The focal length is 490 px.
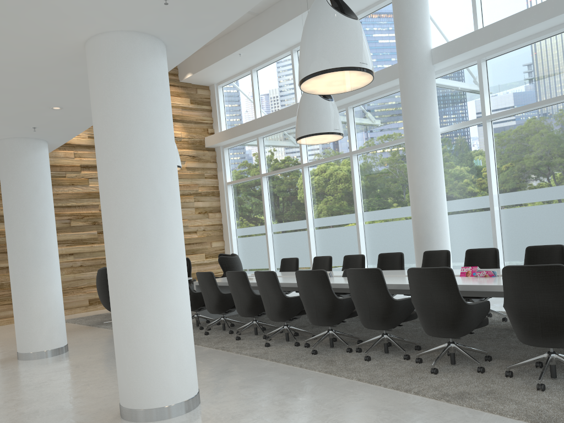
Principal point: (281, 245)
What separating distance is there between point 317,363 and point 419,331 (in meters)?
1.78

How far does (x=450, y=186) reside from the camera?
374 inches

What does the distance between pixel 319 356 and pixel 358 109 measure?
23.7 ft

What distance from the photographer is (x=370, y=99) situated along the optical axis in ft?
35.1

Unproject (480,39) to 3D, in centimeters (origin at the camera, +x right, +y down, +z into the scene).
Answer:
(336, -347, 826)

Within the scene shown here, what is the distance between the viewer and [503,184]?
871 cm

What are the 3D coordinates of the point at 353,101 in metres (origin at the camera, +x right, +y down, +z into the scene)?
(1.60, -3.23, 10.97)

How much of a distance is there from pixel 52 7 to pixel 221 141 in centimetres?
1064

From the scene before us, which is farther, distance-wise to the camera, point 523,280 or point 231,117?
point 231,117

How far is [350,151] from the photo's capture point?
11160mm

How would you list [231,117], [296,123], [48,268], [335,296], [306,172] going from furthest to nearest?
[231,117] > [306,172] > [296,123] > [48,268] > [335,296]

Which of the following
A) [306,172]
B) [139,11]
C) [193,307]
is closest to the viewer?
[139,11]

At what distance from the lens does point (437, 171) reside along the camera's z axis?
8.94 m

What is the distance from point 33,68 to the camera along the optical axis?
14.5 feet

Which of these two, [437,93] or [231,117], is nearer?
[437,93]

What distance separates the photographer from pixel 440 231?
8.94m

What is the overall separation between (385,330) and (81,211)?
31.3ft

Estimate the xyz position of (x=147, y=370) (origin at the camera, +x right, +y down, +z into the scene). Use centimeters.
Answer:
(-106, 99, 387)

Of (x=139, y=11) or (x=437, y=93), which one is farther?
(x=437, y=93)

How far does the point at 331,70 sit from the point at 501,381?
348cm

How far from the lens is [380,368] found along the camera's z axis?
15.5 feet

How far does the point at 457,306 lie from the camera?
430 centimetres

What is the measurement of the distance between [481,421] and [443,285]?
1319 millimetres
